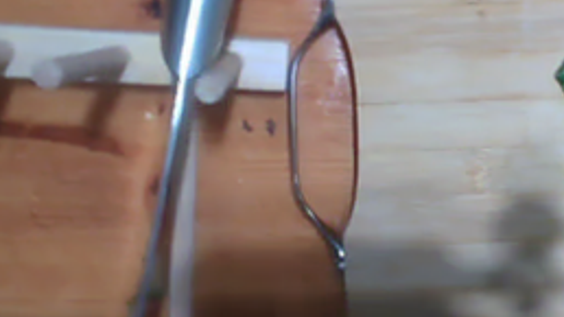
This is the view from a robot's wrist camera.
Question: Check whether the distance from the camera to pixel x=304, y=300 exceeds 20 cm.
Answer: Yes.

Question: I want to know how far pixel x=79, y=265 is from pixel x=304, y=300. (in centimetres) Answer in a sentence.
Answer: The distance separating pixel x=79, y=265 and pixel x=304, y=300 is roughly 9.2 cm.

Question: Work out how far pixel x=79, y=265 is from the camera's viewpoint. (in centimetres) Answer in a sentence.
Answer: Pixel x=79, y=265 is at a depth of 41.5 cm.

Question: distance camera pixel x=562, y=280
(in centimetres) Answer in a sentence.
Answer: The depth at pixel x=562, y=280 is 38.3 cm.

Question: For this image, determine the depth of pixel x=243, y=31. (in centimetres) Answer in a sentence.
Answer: The z-distance from the camera to pixel x=243, y=31 is 40.4 cm.

